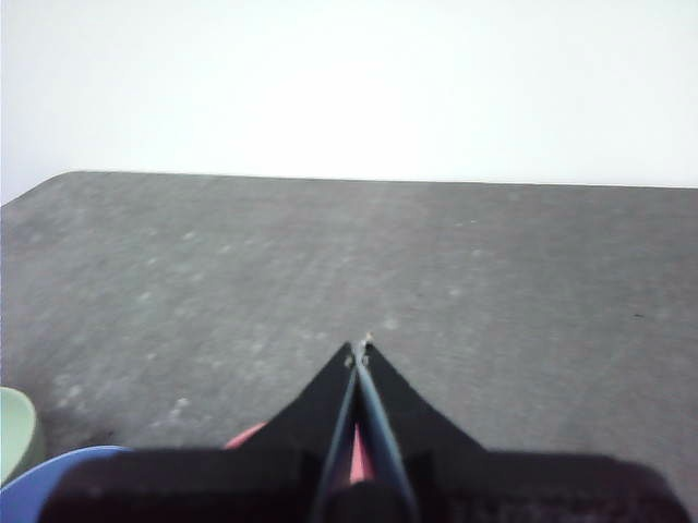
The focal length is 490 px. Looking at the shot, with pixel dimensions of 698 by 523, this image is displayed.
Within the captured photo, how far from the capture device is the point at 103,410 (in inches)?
18.72

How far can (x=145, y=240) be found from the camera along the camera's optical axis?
732 mm

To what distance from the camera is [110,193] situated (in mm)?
879

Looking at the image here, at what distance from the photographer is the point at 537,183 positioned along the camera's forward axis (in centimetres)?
75.6

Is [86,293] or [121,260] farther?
[121,260]

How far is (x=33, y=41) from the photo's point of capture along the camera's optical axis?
841 millimetres

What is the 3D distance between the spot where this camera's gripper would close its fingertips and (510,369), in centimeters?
36.8

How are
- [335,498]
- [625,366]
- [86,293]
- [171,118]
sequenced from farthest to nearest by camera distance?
[171,118], [86,293], [625,366], [335,498]

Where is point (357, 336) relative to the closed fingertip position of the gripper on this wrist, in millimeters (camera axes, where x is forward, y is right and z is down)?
(389, 0, 55)

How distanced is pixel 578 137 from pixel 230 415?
59.3cm

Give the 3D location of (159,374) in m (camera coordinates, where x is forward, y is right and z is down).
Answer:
(0.507, -0.203, 0.118)

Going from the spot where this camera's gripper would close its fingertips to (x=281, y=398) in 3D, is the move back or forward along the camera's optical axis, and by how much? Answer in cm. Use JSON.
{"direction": "forward", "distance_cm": 33.2}

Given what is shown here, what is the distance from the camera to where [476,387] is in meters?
0.451

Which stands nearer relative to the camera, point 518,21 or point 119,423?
point 119,423

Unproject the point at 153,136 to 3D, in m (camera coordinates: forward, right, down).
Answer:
(0.891, -0.369, -0.223)

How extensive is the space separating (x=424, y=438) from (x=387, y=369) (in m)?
0.029

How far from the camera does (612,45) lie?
63.0 cm

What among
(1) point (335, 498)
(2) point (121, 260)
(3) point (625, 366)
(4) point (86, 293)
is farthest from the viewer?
(2) point (121, 260)

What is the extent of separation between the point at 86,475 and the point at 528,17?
0.718 meters

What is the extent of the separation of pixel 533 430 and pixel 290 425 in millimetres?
377

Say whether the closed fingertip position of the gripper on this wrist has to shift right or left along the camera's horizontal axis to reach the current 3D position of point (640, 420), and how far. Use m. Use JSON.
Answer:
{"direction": "right", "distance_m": 0.233}

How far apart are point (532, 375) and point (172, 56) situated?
2.349 ft

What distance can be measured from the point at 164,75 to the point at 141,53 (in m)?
0.047

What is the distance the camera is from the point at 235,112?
2.698 feet

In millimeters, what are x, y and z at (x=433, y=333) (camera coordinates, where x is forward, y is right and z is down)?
(513, 79, 77)

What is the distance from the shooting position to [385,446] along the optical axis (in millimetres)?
87

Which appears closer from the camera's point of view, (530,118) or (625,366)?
(625,366)
